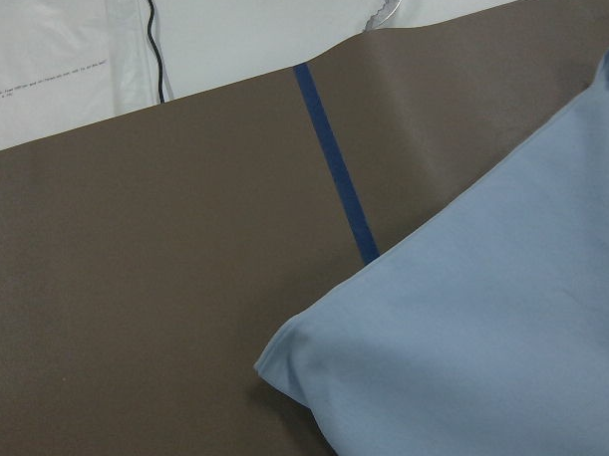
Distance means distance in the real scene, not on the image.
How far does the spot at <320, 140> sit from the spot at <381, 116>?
4.2cm

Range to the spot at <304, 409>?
23.6cm

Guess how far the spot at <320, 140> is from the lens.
29.7cm

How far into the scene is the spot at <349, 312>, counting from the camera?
24.8cm

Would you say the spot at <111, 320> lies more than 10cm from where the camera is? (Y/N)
Y

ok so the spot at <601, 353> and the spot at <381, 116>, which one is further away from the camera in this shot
the spot at <381, 116>

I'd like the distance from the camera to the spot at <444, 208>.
27.1cm

